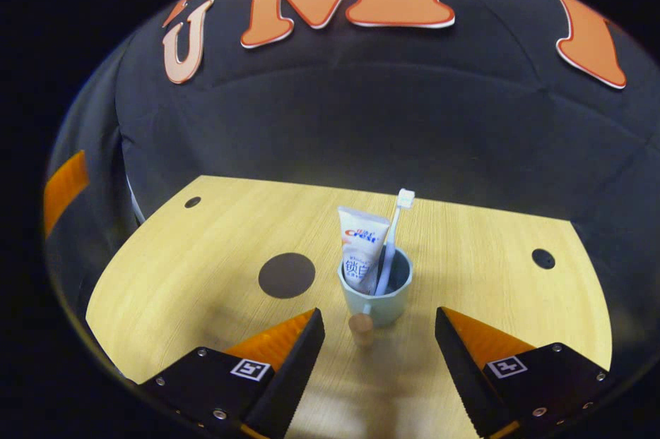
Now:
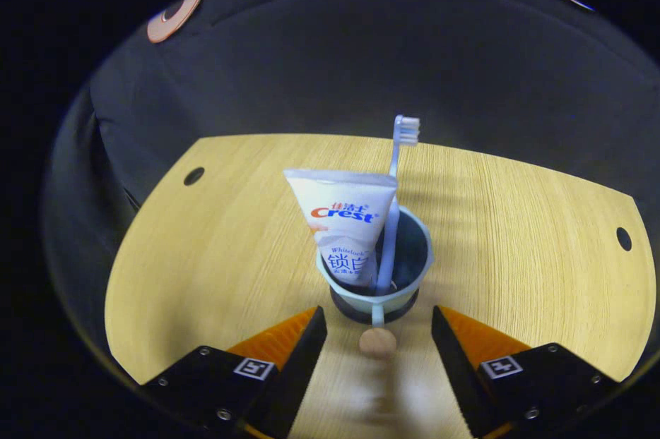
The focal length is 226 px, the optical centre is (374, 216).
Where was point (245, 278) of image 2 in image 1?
[239, 282]
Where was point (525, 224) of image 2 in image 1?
[482, 251]
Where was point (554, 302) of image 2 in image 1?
[514, 315]
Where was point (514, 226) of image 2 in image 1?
[471, 253]
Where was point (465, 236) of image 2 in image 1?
[424, 260]
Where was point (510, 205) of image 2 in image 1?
[469, 236]
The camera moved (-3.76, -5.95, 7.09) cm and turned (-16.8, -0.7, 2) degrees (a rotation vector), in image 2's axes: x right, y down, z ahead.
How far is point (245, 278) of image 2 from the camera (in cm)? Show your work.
In image 1: (239, 282)
Lens distortion: too large to triangulate
Depth by eye ≈ 26.0 cm
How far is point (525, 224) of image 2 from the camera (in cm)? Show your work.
In image 1: (482, 251)
Lens distortion: too large to triangulate
Depth by eye ≈ 29.7 cm
